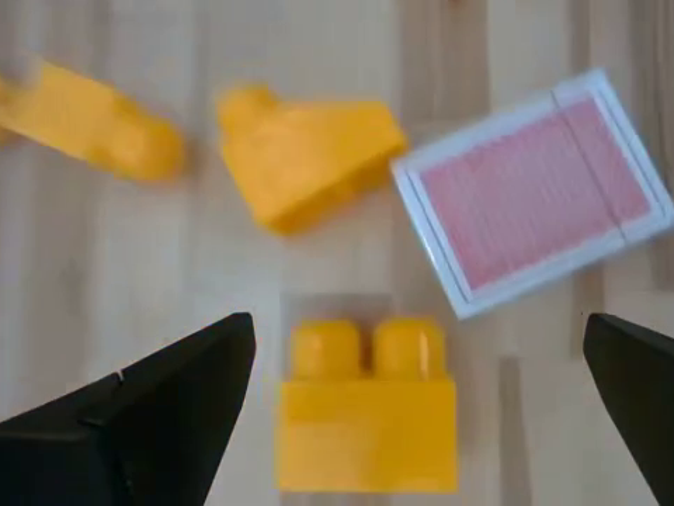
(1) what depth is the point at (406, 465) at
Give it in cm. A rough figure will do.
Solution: 16
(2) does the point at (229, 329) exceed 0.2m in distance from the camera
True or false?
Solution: False.
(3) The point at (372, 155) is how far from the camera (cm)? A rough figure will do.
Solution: 17
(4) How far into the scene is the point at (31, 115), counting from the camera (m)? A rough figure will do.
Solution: 0.20
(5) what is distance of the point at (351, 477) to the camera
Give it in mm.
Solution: 158
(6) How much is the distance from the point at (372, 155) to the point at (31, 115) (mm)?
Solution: 140
